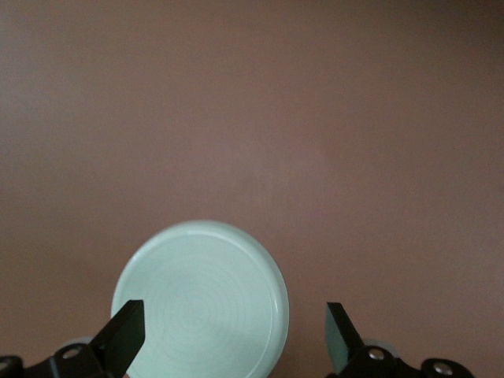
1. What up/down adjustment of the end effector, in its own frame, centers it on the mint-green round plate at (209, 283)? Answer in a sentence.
The gripper should go 1.5 inches down.
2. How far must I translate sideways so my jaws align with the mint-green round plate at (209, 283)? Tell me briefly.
1.4 inches left, roughly.
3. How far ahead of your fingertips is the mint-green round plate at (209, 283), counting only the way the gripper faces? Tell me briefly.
5.2 inches.
